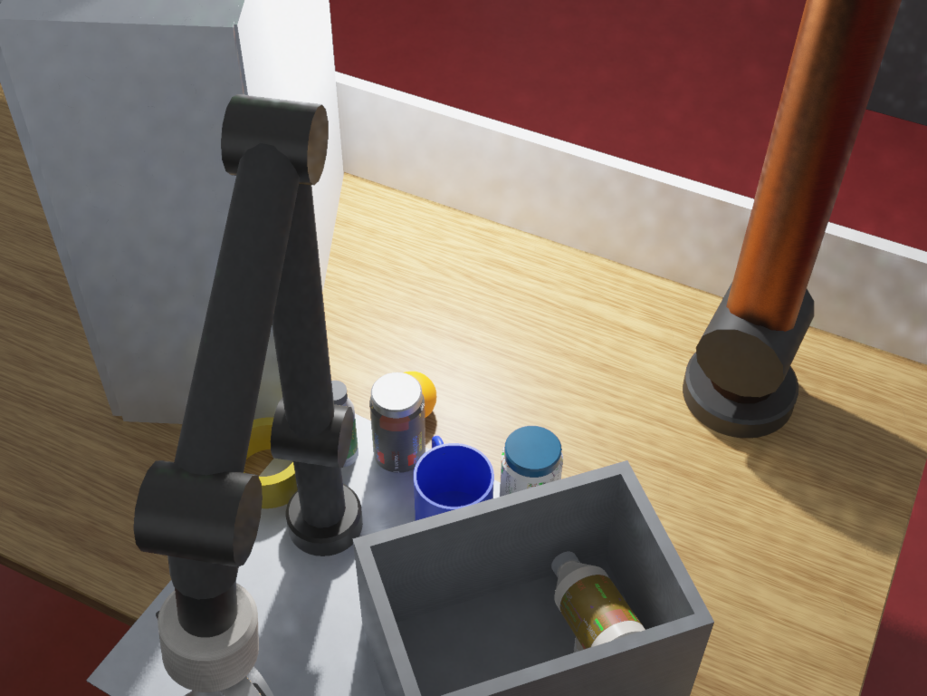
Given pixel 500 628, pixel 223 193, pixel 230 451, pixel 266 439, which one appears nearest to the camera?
pixel 230 451

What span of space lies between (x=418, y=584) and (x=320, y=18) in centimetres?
73.1

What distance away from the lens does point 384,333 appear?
1620 mm

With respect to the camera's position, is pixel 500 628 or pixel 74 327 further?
pixel 74 327

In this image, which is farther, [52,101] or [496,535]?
[496,535]

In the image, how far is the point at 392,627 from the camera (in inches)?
44.93

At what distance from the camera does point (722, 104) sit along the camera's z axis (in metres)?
3.018

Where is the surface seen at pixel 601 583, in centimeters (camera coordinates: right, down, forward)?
(14.4, 24.5, 126.3)

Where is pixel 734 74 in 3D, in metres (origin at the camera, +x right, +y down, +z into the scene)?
(0.696, -0.700, 3.101)

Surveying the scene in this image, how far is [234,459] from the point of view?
34.26 inches

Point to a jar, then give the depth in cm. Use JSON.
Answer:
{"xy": [397, 421], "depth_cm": 138.7}

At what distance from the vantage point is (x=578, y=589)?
1.260 m

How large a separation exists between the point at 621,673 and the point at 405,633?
10.56 inches

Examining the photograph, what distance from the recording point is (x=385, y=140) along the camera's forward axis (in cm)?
175.1

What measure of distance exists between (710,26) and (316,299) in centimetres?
241.2

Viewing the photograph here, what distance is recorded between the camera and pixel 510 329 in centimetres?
162.7

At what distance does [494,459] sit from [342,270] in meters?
0.386

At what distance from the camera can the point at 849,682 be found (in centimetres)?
129.2
